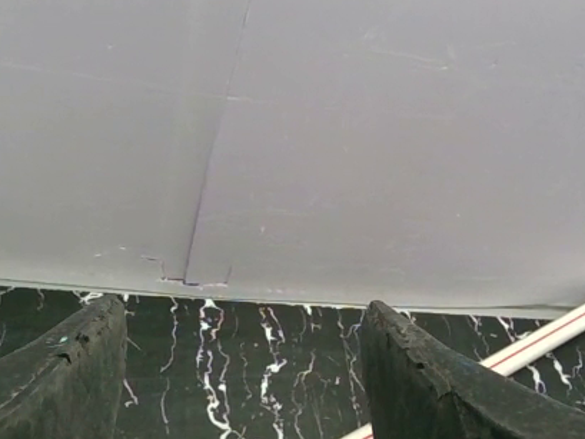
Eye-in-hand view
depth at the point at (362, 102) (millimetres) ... 505
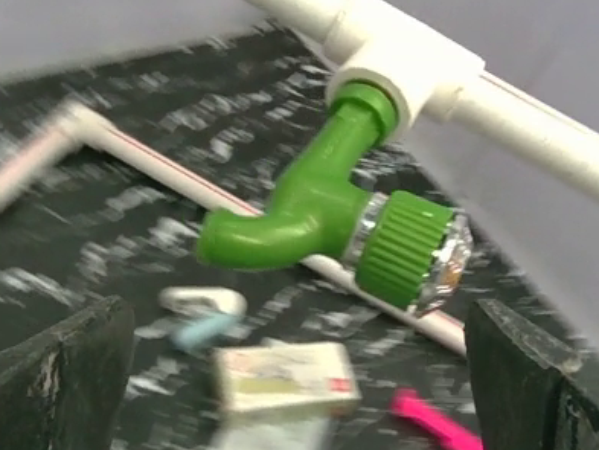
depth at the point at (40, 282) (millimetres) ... 592
